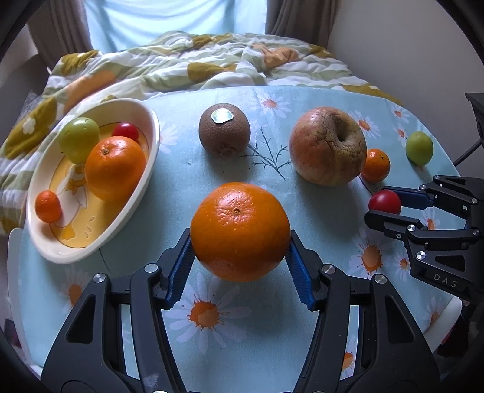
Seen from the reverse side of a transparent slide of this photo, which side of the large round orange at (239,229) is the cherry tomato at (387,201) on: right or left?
left
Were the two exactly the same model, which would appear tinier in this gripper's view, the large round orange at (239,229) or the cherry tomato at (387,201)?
the cherry tomato
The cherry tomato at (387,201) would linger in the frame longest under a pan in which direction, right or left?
right
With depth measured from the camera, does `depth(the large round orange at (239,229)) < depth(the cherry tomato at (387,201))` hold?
yes
